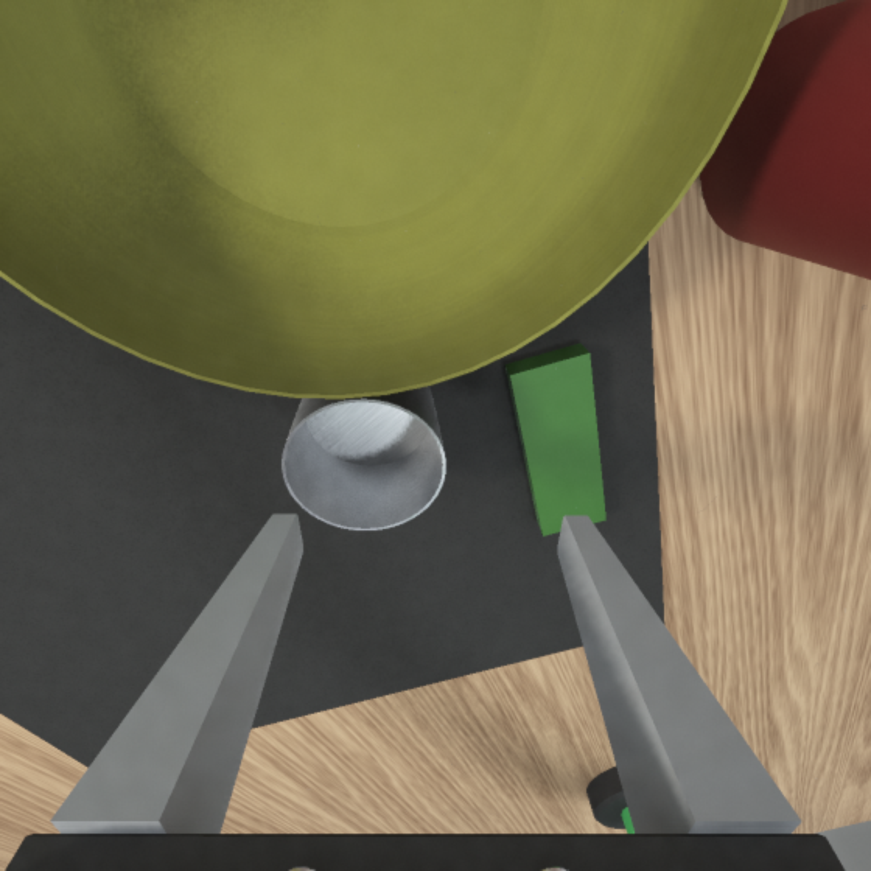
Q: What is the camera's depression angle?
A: Roughly 57°
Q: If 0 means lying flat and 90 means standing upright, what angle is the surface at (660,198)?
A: Roughly 86°
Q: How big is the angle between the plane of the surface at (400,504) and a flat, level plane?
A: Roughly 89°
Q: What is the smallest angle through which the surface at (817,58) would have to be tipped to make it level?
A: Roughly 90°
